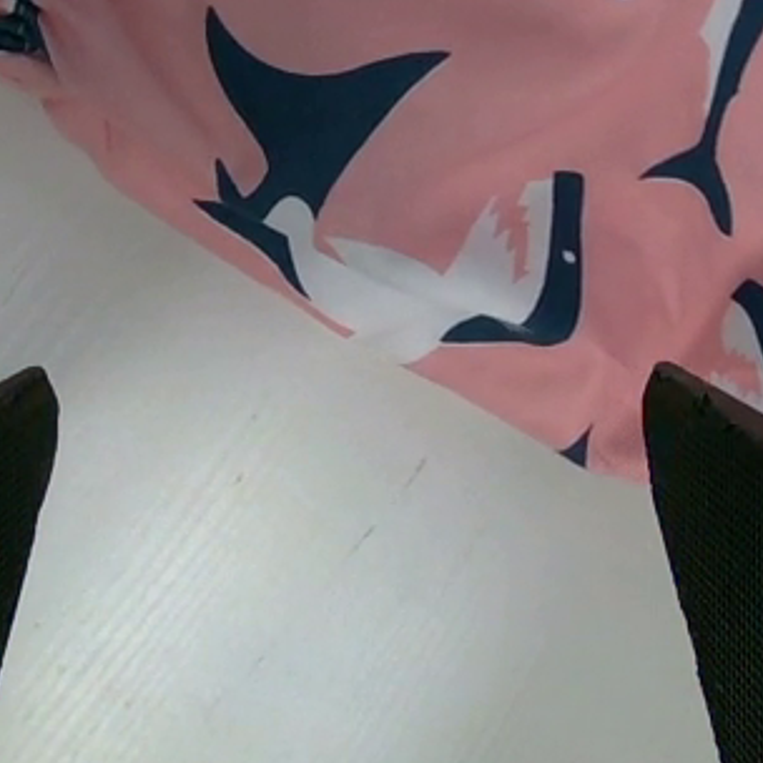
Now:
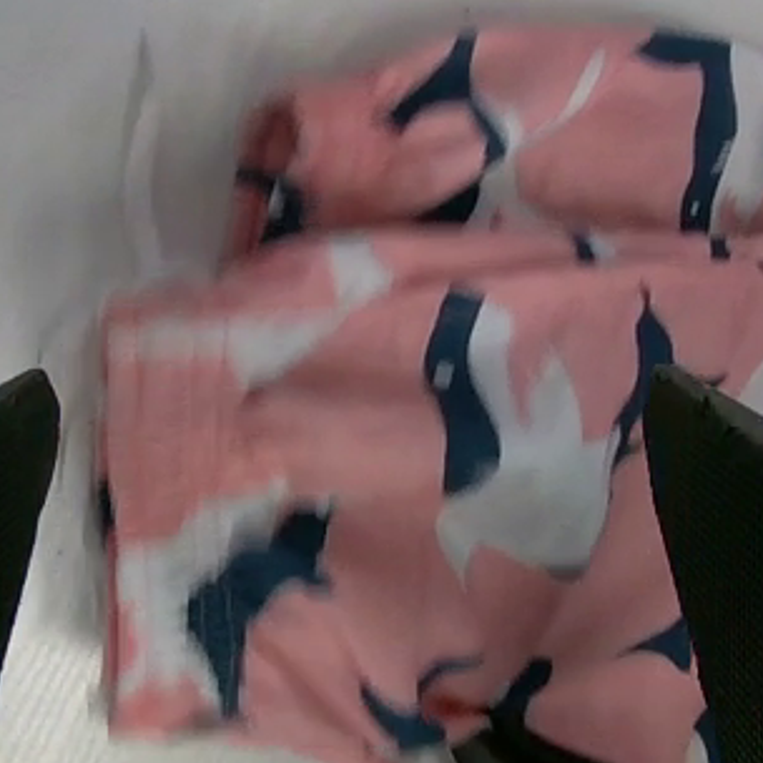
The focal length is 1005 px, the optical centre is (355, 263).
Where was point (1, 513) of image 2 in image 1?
on the gripper
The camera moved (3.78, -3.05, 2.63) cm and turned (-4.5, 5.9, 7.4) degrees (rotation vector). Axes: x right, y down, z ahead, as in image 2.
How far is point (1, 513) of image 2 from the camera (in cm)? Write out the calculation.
Same point in image 1: it moves with the camera, so can't triangulate
Depth ≈ 13.0 cm
